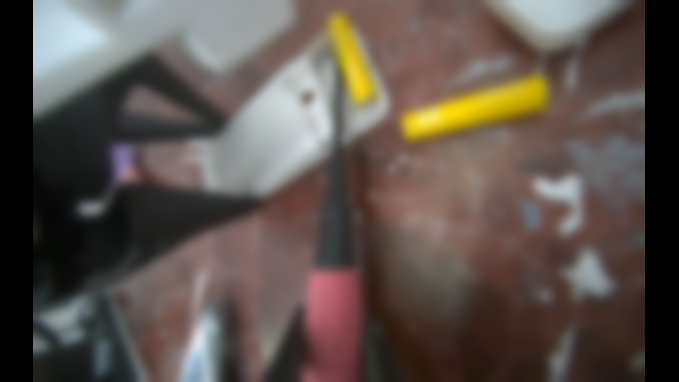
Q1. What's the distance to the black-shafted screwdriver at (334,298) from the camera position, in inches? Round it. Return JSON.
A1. {"value_in": 3}

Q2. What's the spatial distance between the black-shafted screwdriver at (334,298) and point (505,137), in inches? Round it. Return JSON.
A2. {"value_in": 3}

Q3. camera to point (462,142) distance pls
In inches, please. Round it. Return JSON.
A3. {"value_in": 3}

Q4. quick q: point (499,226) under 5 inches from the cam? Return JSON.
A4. {"value": true}

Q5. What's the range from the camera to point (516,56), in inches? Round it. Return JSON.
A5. {"value_in": 3}

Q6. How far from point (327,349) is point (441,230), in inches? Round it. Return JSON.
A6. {"value_in": 2}

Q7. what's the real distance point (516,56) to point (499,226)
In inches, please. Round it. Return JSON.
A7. {"value_in": 2}

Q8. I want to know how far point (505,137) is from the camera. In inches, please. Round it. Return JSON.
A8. {"value_in": 3}

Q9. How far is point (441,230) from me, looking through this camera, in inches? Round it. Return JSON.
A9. {"value_in": 3}

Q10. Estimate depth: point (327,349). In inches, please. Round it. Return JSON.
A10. {"value_in": 3}

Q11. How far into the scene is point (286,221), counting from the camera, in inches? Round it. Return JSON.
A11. {"value_in": 5}

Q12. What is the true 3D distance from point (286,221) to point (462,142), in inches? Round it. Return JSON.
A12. {"value_in": 4}

